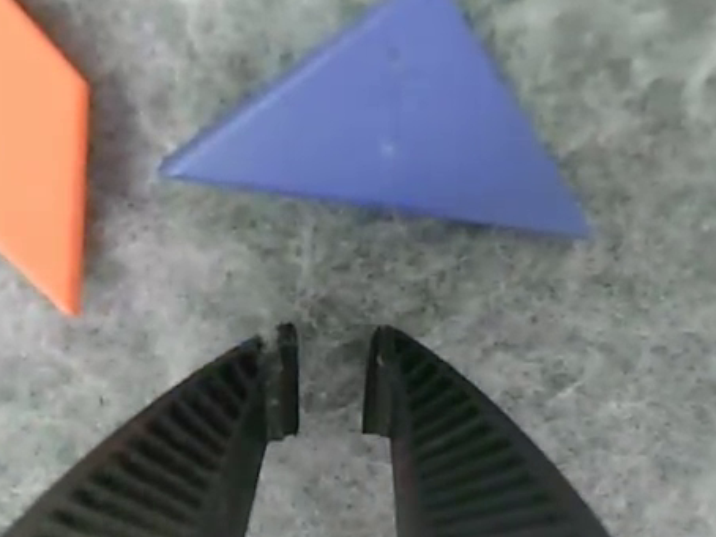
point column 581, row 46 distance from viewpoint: 11 cm
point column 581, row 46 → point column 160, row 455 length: 9 cm
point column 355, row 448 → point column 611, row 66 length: 8 cm
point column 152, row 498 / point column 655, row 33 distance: 10 cm
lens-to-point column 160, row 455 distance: 9 cm
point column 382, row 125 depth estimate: 10 cm
